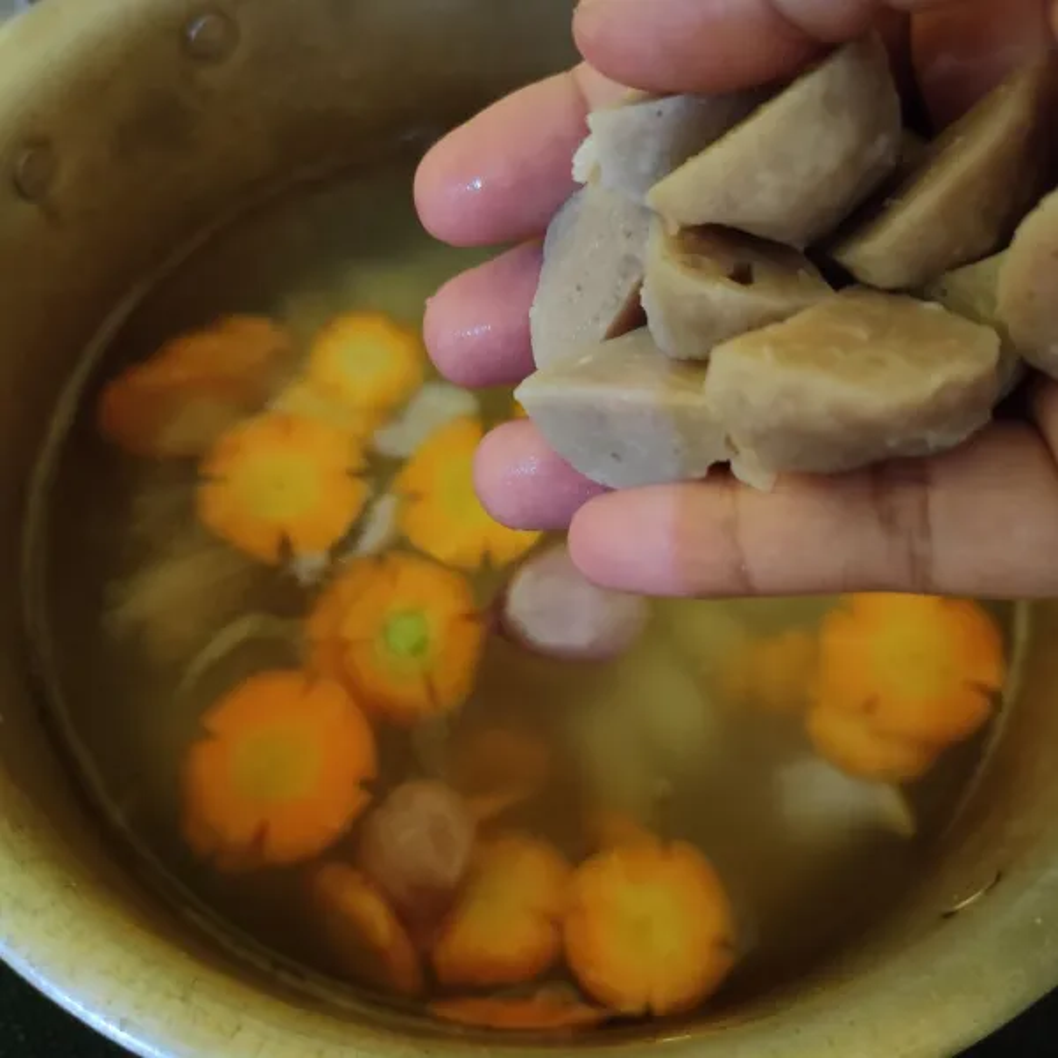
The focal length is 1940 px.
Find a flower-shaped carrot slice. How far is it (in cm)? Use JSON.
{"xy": [277, 773], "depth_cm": 30.9}
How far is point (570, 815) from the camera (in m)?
0.32
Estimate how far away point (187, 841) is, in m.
0.31
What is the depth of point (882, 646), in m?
0.32
